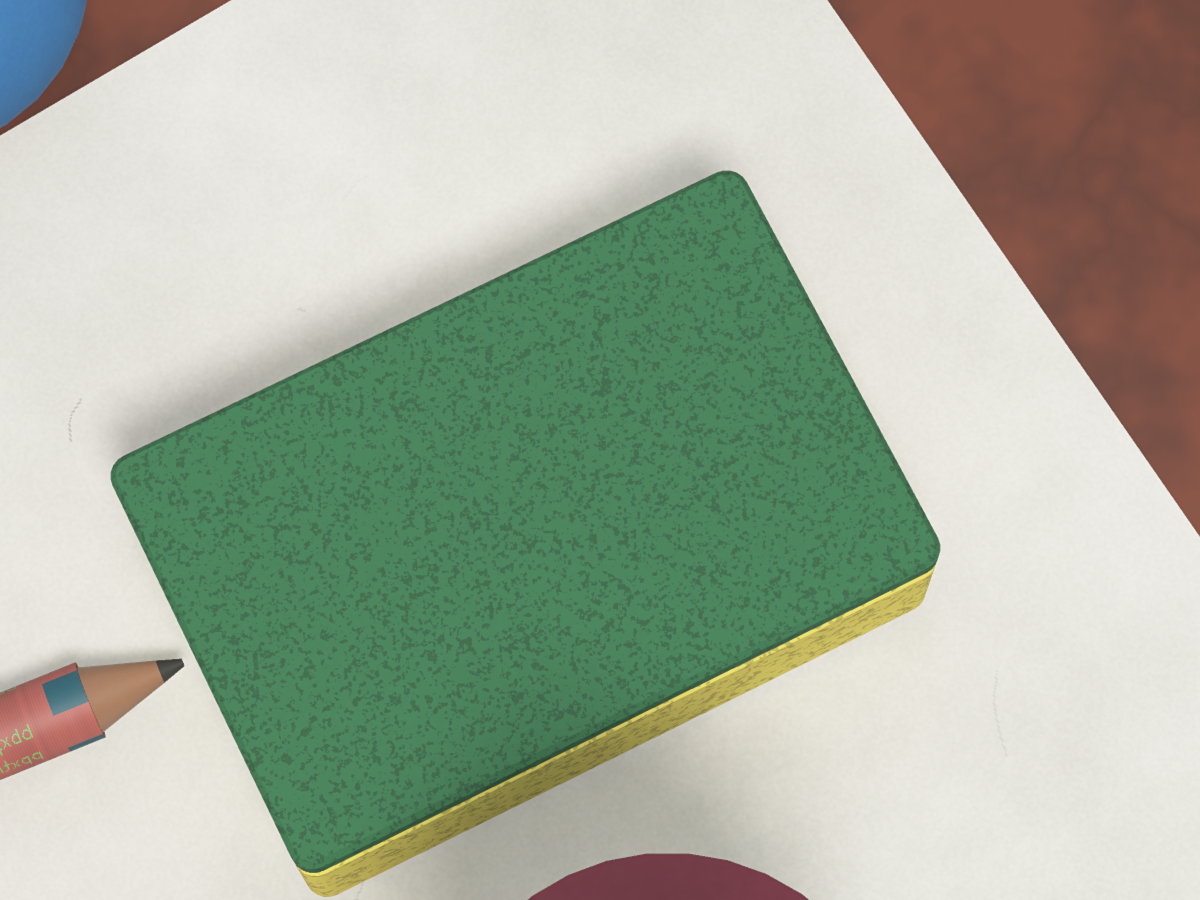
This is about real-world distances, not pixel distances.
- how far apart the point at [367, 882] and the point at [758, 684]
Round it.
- That's roughly 0.07 m.
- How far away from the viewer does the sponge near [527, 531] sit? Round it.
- Maybe 0.59 m.
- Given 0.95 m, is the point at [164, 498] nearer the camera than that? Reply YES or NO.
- YES
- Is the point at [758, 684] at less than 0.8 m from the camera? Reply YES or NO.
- YES
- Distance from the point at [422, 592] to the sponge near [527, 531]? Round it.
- Looks like 0.02 m.
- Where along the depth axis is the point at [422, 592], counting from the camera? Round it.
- Around 0.58 m.
